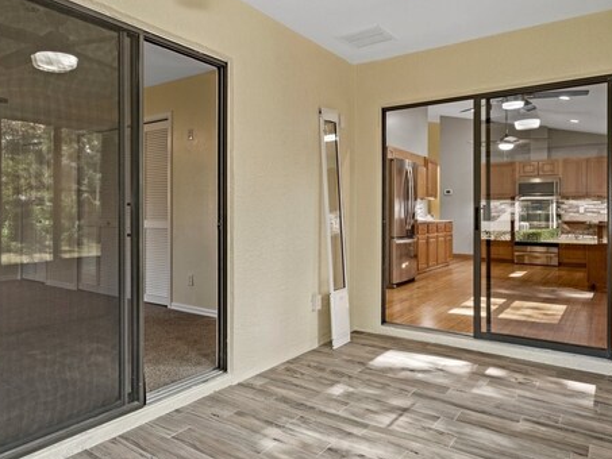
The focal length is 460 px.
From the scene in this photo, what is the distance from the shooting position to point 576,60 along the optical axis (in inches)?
147

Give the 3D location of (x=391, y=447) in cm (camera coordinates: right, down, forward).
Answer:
(44, 114, 242)

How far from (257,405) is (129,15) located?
244 cm

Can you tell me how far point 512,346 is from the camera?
13.2 feet

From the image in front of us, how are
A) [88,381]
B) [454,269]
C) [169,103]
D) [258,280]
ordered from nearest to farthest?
[88,381] → [258,280] → [169,103] → [454,269]

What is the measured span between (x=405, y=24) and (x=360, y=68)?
3.24ft

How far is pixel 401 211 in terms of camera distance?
726 cm

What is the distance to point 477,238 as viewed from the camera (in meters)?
4.29

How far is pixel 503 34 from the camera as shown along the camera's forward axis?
402cm

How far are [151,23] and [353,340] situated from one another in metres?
3.17

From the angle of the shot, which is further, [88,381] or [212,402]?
[212,402]

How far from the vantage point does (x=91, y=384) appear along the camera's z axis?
242 cm

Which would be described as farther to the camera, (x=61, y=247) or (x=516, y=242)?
(x=516, y=242)

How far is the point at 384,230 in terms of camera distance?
4758 millimetres

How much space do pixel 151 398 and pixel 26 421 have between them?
753 mm

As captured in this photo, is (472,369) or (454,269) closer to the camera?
(472,369)

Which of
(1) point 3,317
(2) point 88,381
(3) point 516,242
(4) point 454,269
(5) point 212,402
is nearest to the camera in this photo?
(1) point 3,317

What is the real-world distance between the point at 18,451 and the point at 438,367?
2.88m

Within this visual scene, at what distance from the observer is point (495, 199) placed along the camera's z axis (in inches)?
166

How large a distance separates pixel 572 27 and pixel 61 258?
3986 millimetres

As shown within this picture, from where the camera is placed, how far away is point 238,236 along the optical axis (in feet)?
10.9

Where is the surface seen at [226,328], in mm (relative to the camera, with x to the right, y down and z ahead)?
(-576, 716, 3296)

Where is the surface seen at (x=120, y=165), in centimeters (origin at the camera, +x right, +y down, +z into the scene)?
(-104, -36, 256)
